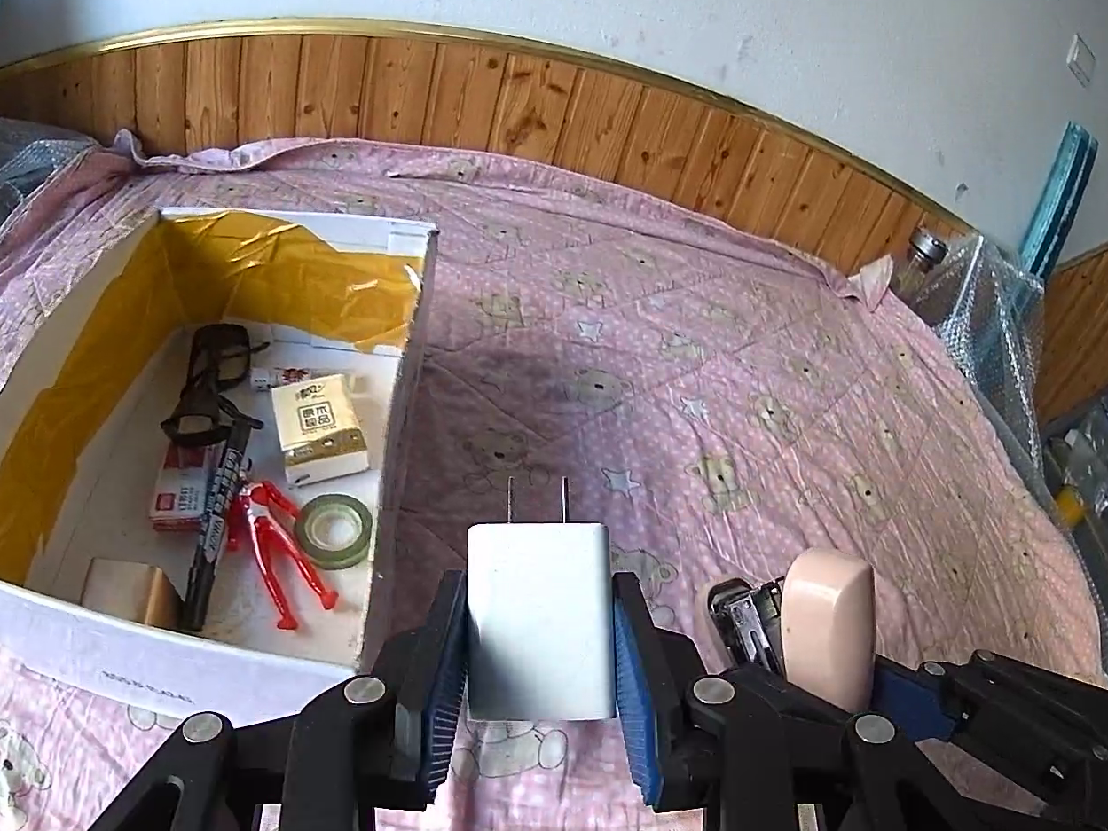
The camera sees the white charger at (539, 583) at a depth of 11 centimetres.
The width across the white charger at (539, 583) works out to 3 centimetres.
